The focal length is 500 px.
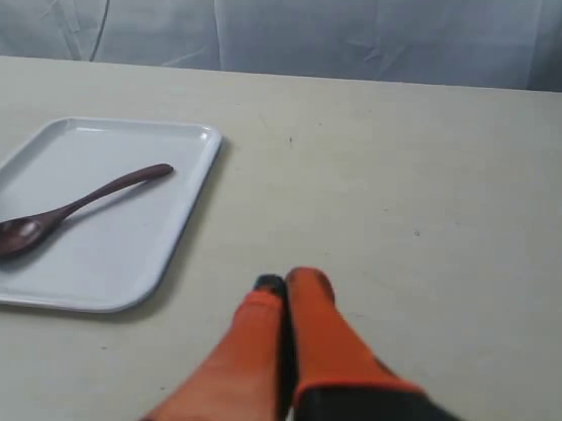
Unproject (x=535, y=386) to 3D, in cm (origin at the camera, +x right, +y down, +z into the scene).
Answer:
(15.1, 10.4, 30.5)

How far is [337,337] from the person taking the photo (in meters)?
0.088

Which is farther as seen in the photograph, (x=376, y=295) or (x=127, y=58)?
(x=127, y=58)

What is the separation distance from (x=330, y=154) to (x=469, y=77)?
351 mm

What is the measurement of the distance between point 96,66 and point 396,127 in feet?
1.408

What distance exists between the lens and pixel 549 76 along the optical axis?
0.711 meters

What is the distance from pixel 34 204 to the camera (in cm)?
43.8

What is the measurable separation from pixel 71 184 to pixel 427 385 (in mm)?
345

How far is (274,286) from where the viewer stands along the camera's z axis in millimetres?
110

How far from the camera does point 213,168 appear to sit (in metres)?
0.489

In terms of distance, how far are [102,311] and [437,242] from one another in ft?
0.838

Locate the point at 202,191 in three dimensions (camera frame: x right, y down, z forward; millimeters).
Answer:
(-72, -18, 457)

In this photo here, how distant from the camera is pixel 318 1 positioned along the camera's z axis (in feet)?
2.324

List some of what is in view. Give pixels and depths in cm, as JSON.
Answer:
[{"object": "white tray", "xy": [111, 249], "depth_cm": 39.4}, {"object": "wrinkled white curtain", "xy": [364, 18], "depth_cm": 70.9}, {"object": "bare pale desk", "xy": [444, 189], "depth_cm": 45.8}, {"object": "dark wooden spoon", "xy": [61, 214], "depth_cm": 41.2}]

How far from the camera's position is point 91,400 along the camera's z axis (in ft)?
0.979

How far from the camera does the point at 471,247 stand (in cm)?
39.7

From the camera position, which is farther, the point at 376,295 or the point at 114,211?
the point at 114,211
